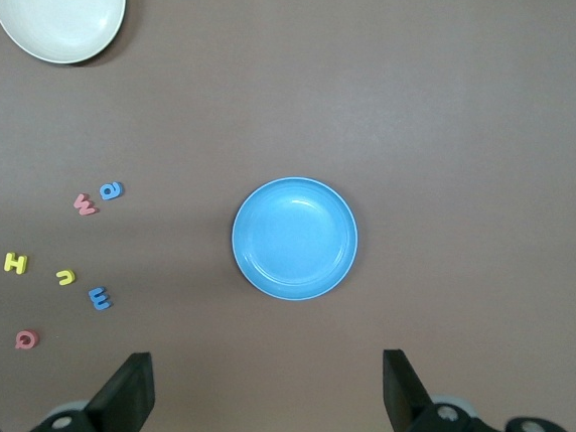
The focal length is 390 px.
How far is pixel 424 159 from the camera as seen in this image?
60.8 cm

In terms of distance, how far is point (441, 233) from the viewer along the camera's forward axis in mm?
624

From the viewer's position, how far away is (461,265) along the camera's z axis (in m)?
0.63

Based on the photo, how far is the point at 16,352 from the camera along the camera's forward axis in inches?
26.74

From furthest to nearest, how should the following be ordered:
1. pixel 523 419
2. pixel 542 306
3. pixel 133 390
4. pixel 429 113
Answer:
pixel 542 306 > pixel 429 113 > pixel 133 390 > pixel 523 419

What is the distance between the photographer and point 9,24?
1.904ft

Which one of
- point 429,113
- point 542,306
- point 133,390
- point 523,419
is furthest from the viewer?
point 542,306

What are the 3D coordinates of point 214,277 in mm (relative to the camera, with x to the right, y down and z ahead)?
(-120, 102, 648)

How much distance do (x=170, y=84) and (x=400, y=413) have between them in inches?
23.32

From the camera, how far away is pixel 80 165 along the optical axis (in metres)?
0.63

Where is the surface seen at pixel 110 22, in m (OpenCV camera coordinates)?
(-0.266, -0.290, 0.582)

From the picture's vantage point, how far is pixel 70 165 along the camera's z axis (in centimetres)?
63.0

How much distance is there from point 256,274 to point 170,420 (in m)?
0.32

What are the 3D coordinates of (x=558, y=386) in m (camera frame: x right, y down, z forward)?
(0.464, 0.292, 0.655)

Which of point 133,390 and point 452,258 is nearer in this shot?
point 133,390

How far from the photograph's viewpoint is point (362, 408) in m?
0.67

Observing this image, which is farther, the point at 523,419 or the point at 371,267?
the point at 371,267

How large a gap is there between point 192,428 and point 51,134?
55.2 centimetres

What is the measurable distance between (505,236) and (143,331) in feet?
2.04

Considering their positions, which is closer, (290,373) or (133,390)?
(133,390)

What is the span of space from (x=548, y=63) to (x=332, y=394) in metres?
0.63

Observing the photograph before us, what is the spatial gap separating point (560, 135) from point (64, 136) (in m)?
0.78

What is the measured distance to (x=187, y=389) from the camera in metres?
0.68
